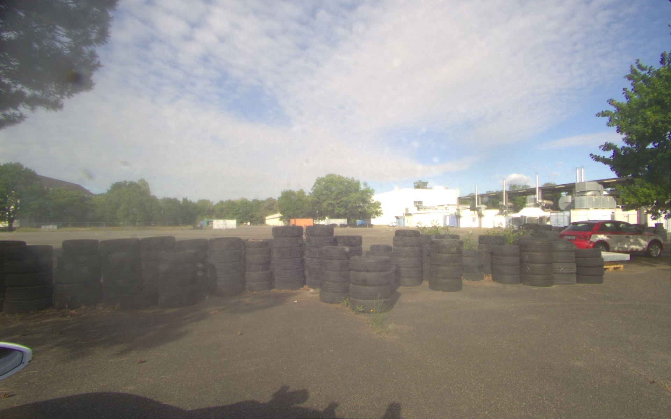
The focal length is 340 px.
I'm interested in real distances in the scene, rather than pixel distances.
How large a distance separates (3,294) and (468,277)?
9.47 meters

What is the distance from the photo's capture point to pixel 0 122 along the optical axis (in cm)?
799

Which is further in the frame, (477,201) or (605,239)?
(477,201)

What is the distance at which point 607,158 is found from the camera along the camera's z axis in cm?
1166

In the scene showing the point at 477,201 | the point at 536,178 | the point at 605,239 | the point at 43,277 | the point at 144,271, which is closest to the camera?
the point at 43,277

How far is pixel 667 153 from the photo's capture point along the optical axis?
1069 centimetres

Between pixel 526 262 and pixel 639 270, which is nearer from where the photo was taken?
pixel 526 262

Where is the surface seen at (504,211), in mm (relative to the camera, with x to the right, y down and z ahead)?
(32418, -847, 65903)

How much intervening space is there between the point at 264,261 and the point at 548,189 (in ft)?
217

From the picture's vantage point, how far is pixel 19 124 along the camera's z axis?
26.5 ft

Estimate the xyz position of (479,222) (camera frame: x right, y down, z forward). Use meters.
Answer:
(31.08, 1.30, 74.38)

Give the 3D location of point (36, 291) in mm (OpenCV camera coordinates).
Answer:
(-5117, 1242, 5857)

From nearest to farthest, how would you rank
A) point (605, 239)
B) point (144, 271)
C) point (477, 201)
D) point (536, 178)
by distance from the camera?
point (144, 271)
point (605, 239)
point (536, 178)
point (477, 201)

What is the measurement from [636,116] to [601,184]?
54.7 metres

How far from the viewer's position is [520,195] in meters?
67.1

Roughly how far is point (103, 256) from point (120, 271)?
0.43 m

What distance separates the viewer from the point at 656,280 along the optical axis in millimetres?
8640

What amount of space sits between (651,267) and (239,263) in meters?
13.0

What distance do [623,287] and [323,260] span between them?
676 centimetres

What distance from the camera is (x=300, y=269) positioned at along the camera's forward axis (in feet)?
23.9

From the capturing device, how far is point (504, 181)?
65.9 metres

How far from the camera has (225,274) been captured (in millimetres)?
6714

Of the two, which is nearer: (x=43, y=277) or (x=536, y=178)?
(x=43, y=277)
